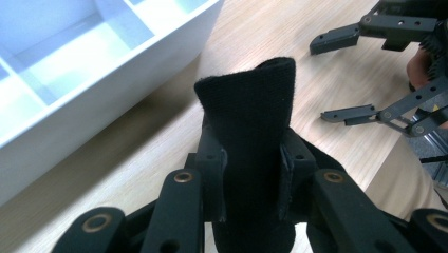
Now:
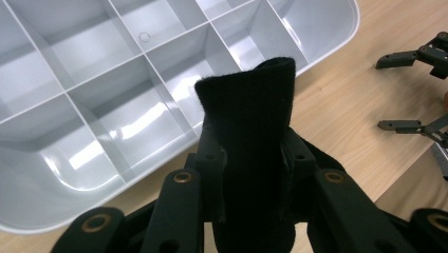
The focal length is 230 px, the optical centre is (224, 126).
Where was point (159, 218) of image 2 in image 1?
on the gripper
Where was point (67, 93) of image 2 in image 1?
out of view
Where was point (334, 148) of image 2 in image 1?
hidden
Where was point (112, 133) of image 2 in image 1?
out of view
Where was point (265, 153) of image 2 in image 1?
on the gripper
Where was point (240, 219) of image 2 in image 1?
moved
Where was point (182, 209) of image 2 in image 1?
on the gripper
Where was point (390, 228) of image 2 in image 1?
on the gripper
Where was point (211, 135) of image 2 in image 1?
on the gripper
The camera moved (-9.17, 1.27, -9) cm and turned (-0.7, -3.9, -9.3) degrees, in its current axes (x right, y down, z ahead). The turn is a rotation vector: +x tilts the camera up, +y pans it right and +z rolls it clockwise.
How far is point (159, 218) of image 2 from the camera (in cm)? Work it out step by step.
Same point in image 1: it moves with the camera, so can't triangulate
Estimated depth ≈ 5.4 cm
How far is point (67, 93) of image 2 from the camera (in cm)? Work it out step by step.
Same point in image 1: out of view, so can't triangulate
Estimated depth ≈ 15.8 cm
